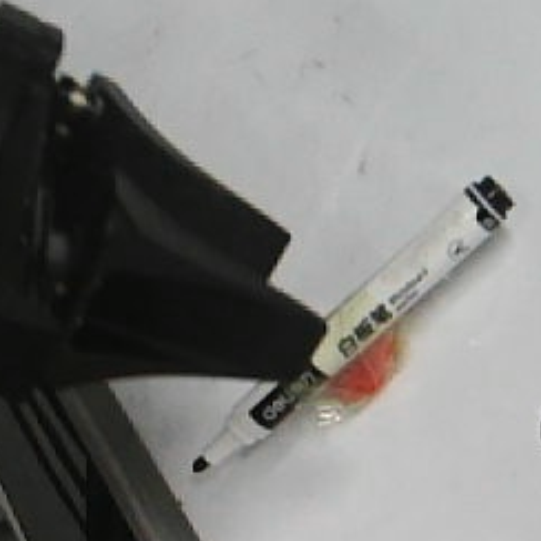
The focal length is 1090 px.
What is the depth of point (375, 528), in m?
0.348
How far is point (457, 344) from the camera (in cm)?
34.8
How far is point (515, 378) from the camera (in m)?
0.334
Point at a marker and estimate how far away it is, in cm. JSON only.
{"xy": [471, 220], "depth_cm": 32.8}
